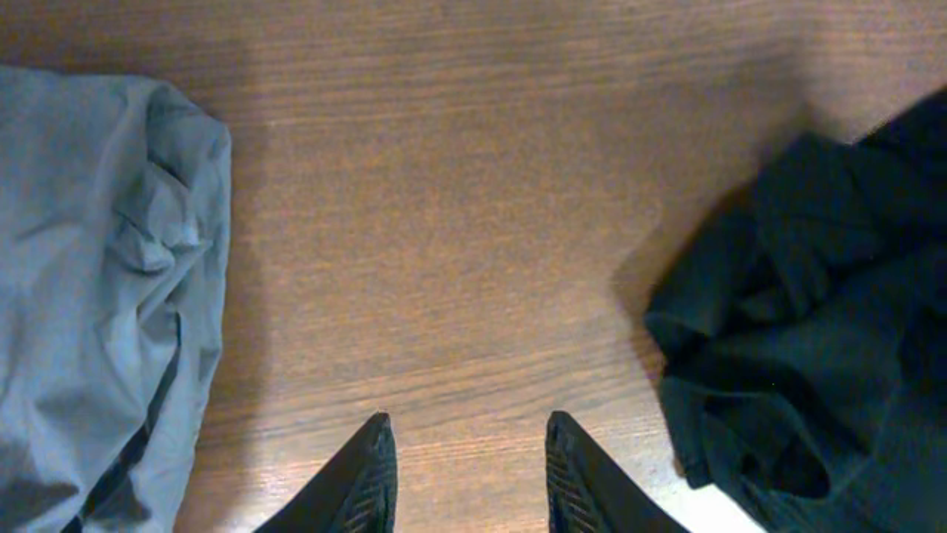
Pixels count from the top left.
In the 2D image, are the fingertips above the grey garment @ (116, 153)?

nope

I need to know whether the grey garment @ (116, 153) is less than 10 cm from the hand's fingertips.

nope

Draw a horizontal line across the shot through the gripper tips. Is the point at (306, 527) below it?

yep

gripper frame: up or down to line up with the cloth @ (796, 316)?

down

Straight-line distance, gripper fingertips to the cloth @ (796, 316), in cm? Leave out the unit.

19.9

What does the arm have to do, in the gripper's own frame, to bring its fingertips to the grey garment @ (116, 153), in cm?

left: 15.2; up: 2.7; forward: 13.2

